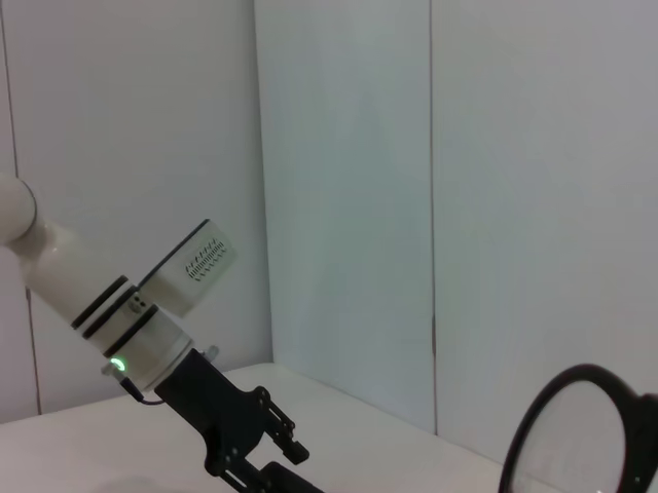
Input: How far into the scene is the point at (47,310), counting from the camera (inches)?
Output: about 35.9 inches
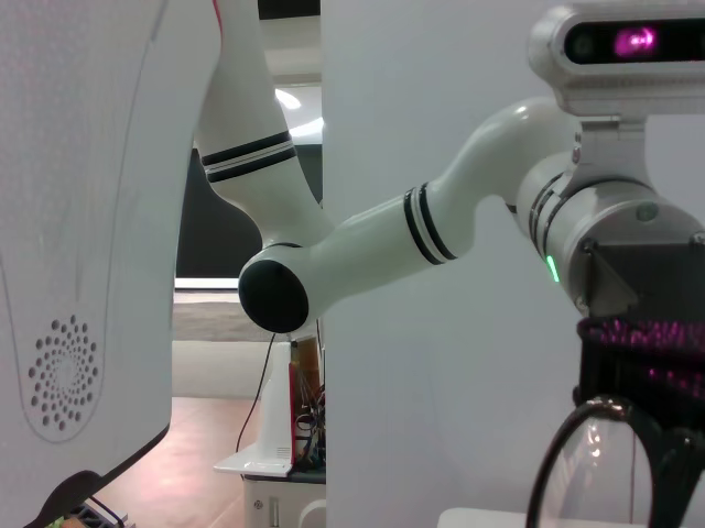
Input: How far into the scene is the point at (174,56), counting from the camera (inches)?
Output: about 13.0 inches
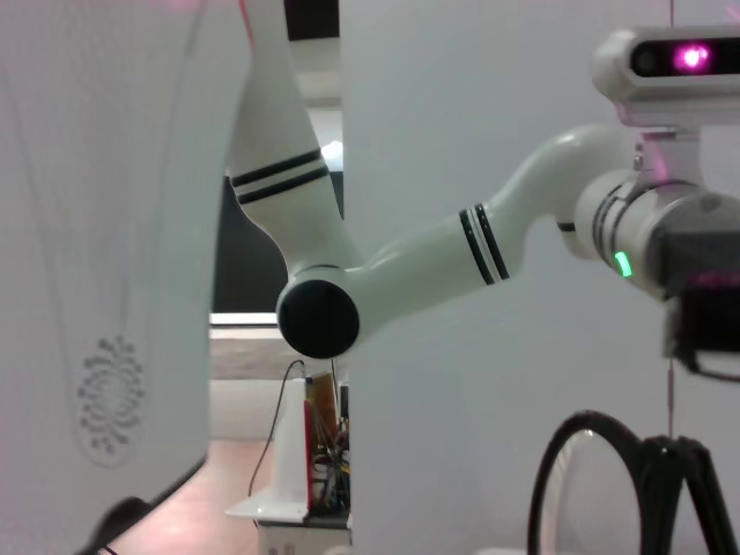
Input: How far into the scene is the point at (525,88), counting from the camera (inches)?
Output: about 30.4 inches
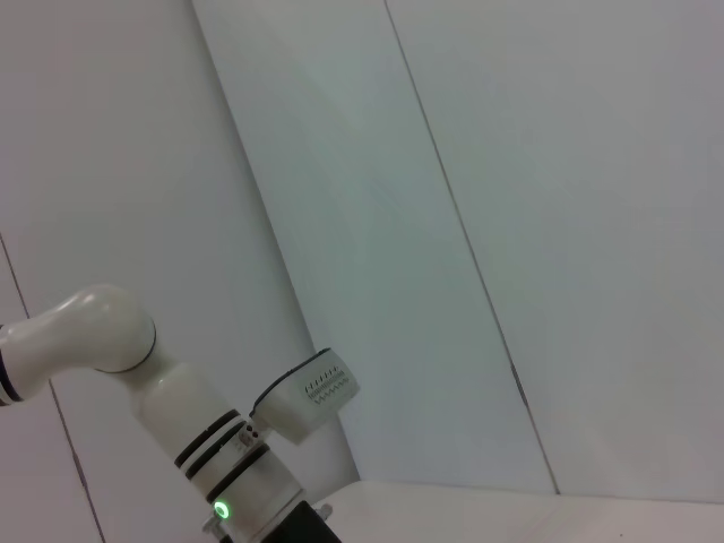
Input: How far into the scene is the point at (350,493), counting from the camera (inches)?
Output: about 41.3 inches
